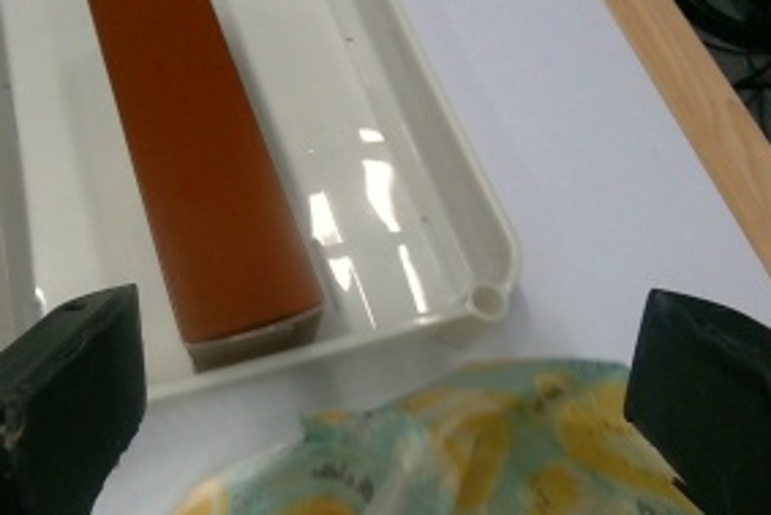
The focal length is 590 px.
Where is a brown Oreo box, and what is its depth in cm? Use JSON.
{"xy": [243, 290], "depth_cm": 19.4}
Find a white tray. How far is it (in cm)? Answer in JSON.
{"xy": [412, 246], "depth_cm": 27.4}
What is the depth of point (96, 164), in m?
0.270
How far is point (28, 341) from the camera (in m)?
0.078
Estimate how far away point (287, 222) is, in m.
0.206
